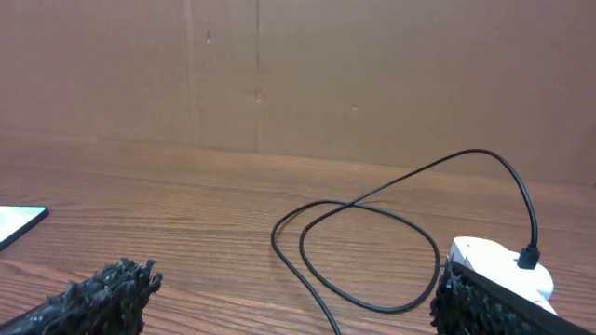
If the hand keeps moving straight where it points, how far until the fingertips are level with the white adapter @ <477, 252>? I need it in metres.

About 0.175 metres along the axis.

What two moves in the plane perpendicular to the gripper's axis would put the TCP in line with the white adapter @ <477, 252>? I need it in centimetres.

Move the gripper 18.7 centimetres right and 13.9 centimetres down.

